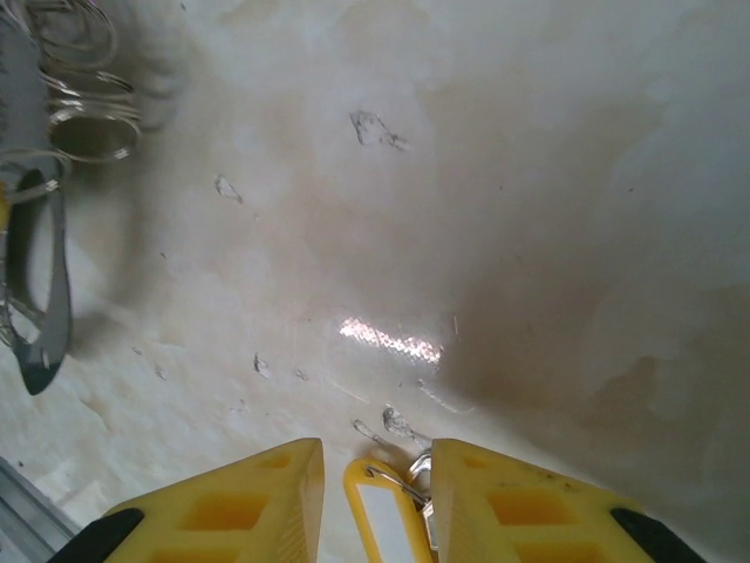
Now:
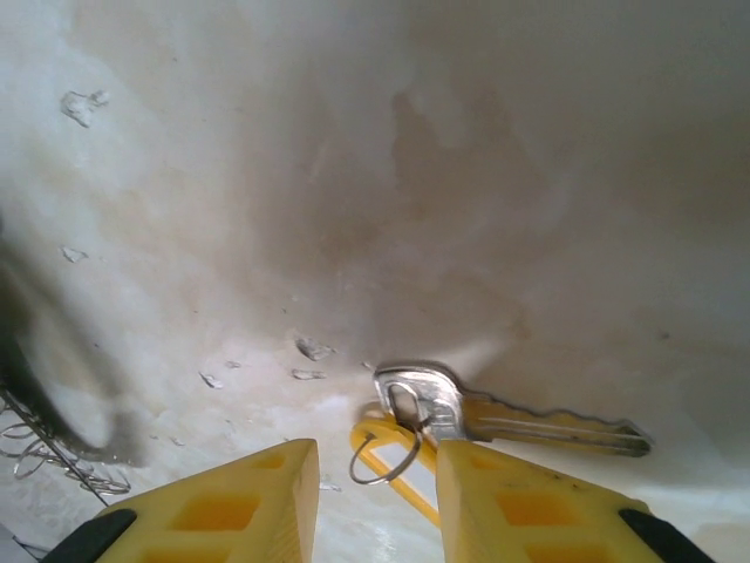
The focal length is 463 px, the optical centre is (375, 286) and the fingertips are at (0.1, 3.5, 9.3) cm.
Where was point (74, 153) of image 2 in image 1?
[325, 144]
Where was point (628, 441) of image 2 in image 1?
out of view
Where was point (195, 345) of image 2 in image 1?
[275, 334]
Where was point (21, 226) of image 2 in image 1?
[195, 130]
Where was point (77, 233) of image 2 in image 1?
[252, 183]
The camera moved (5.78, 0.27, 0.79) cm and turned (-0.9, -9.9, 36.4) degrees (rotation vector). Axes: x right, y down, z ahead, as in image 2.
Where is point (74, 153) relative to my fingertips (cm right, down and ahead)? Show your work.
Match in image 1: (325, 144)
Lens distortion: small
Corrected for the turn = (325, 144) rotated by (0.9, 9.9, -36.4) degrees = (324, 172)
Parallax in x = 324 - 74 = 250 px
Pixels from centre = 324 - 375 = -51 px
Depth = (focal length * move right - pixels from centre * move ahead) / parallax = (463 * 5.78 - (-51) * 0.79) / 250 = (2676.14 - (-40.29)) / 250 = 2716.43 / 250 = 10.9 cm
Right of the camera = (x - centre x) * depth / focal length = (74 - 375) * 10.9 / 463 = -7.1 cm
Down from the camera = (y - centre y) * depth / focal length = (153 - 286) * 10.9 / 463 = -3.1 cm
From the fingertips = (right, down, depth) - fingertips = (-7.1, -3.1, 10.9) - (0.1, 3.5, 9.3) = (-7.2, -6.6, 1.6) cm
If I closed now, would that point be between the fingertips? no
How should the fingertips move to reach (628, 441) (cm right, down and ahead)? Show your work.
Match in image 1: out of view, so can't triangulate
Estimated depth: about 8.2 cm
Right of the camera = (x - centre x) * depth / focal length = (628 - 375) * 8.2 / 463 = 4.5 cm
Down from the camera = (y - centre y) * depth / focal length = (441 - 286) * 8.2 / 463 = 2.7 cm
From the fingertips = (right, down, depth) - fingertips = (4.5, 2.7, 8.2) - (0.1, 3.5, 9.3) = (4.4, -0.8, -1.1) cm
If I closed now, would that point be between the fingertips? maybe
